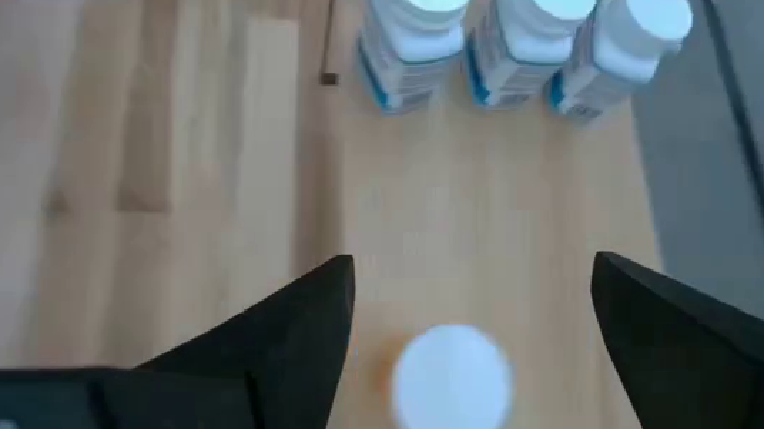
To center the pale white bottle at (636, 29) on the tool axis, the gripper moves 9.1 cm right and 5.3 cm up.
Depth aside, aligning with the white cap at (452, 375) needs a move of 0.3 cm left and 6.4 cm down.
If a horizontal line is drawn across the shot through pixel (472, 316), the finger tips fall above it.
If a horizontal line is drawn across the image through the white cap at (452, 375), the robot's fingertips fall above it.
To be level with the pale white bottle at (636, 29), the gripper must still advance 14.6 cm.
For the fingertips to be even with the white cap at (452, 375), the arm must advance 3.8 cm.
